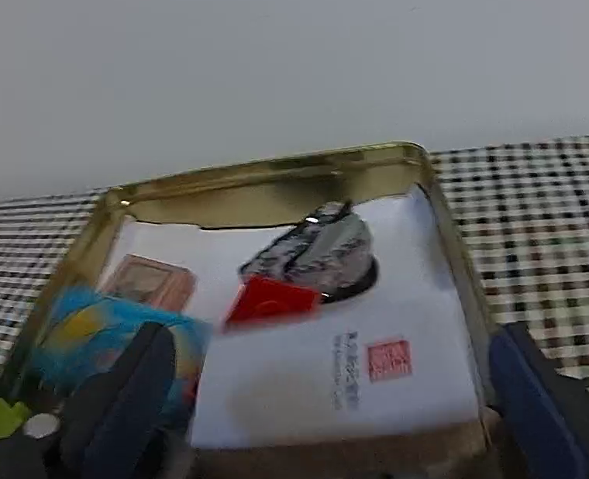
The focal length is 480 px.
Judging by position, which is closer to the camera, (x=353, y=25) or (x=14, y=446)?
(x=14, y=446)

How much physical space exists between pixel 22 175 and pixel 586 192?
478mm

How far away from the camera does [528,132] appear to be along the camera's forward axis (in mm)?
328

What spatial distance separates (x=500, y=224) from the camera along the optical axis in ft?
0.88

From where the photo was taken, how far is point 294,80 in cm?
32.5

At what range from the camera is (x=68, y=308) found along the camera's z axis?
0.683 feet

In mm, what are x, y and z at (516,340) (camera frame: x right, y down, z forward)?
(50, 24, 98)

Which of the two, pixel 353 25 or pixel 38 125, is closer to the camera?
pixel 353 25

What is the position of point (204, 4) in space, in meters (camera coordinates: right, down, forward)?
(-0.064, -0.158, 0.294)

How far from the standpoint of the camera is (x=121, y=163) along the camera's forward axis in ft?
1.27

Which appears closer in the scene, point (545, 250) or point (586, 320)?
point (586, 320)

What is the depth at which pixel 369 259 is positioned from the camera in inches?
9.22

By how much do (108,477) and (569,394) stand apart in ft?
0.29

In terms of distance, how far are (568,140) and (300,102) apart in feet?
0.70

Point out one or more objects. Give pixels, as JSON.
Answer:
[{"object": "white box", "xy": [340, 380]}]

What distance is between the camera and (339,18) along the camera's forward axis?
29.2cm

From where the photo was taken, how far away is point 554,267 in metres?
0.23
